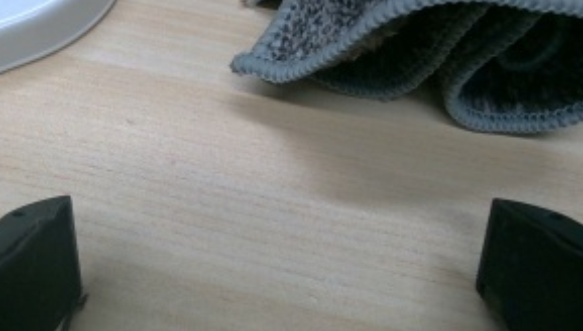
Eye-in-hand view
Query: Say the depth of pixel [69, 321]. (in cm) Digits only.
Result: 8.7
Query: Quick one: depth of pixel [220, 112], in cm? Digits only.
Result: 12.0
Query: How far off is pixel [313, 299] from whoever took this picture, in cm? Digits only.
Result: 9.6
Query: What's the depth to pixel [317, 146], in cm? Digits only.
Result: 11.7
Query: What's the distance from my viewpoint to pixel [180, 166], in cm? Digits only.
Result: 11.0
